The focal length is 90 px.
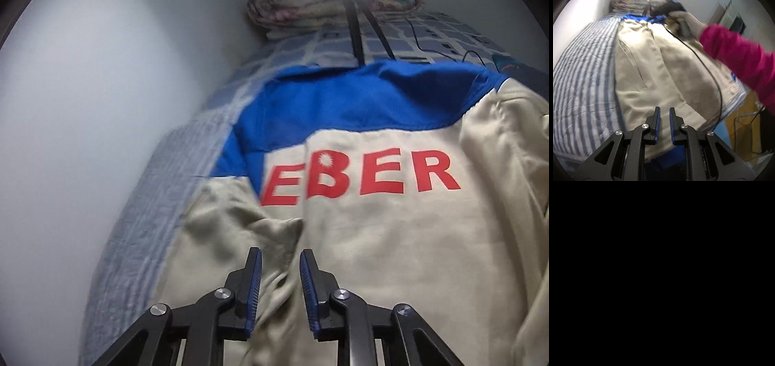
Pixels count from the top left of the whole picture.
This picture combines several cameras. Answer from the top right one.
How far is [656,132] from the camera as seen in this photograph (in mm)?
72

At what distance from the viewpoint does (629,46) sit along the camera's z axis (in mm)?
171

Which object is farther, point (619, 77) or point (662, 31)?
point (662, 31)

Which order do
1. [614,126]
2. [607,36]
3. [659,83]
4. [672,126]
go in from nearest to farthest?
1. [672,126]
2. [614,126]
3. [659,83]
4. [607,36]

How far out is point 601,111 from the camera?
4.74 inches

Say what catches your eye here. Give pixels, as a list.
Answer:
- magenta sleeve [740,56]
- bed [583,78]

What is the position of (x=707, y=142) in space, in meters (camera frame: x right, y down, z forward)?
(0.037, 0.046, 0.054)

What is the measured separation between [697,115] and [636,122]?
0.098 metres

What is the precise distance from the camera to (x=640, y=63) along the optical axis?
0.163 meters

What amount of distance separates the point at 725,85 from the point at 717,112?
6.61 inches

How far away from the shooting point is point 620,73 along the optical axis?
143 millimetres

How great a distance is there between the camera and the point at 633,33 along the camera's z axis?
0.232m

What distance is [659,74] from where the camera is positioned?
0.575 feet

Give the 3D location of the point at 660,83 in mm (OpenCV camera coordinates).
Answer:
(-7, -9, 163)

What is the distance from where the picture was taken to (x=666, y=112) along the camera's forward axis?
129 millimetres

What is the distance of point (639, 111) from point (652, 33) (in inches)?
11.49

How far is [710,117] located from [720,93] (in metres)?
0.117

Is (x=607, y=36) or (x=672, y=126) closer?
(x=672, y=126)
